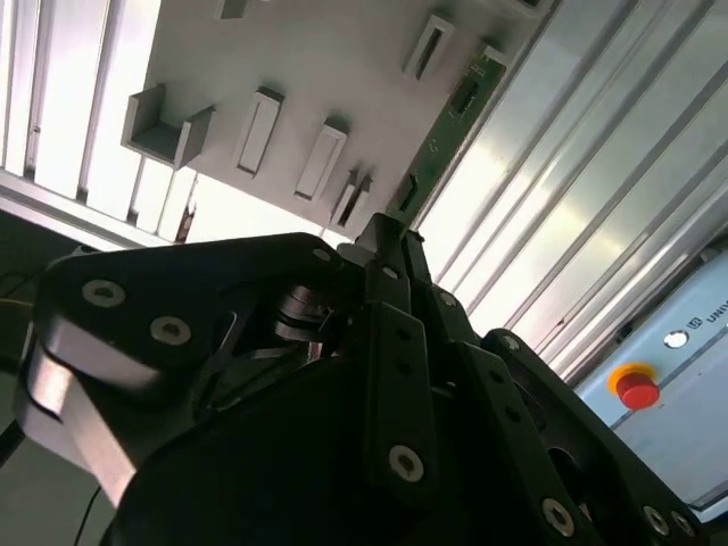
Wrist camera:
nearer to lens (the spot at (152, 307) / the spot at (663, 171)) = the spot at (152, 307)
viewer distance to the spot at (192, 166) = 13 inches
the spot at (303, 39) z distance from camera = 11 inches
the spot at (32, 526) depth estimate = 54 inches
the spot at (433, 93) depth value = 11 inches
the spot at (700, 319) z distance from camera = 13 inches
